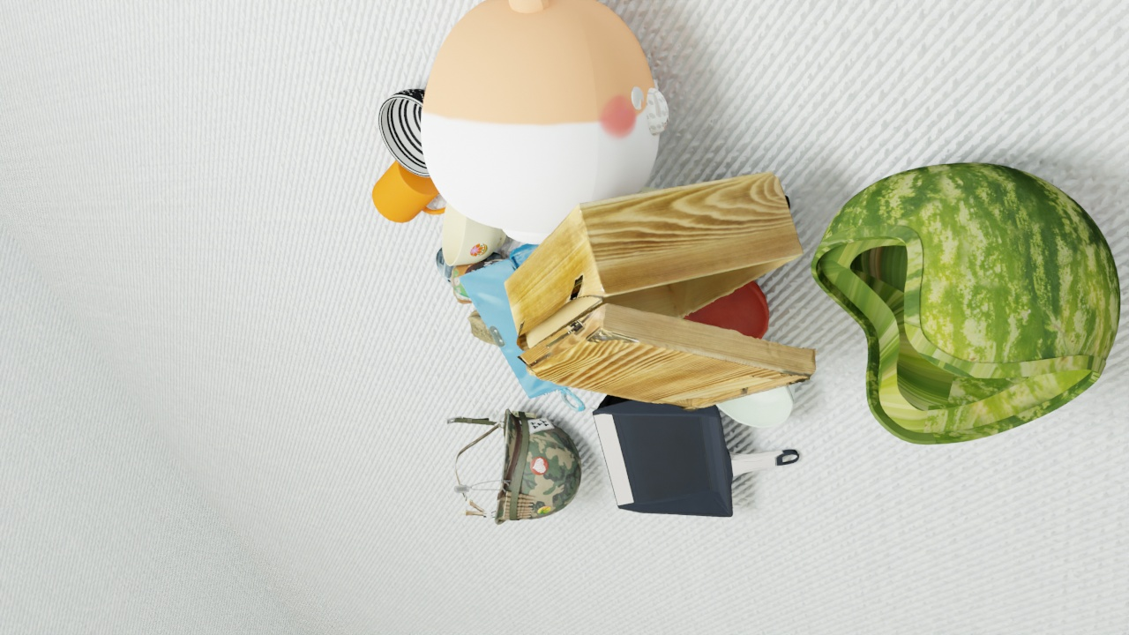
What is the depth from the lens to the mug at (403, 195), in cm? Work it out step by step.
Opposite edges: (372, 192), (438, 192)
Actual span across the line of sight ~ 9.9 cm
Span in the image = 438 - 372 = 66 px
Focal length ~ 810 px
Depth = focal length * actual span / span in the image = 810 * 9.9 / 66 = 121.5 cm
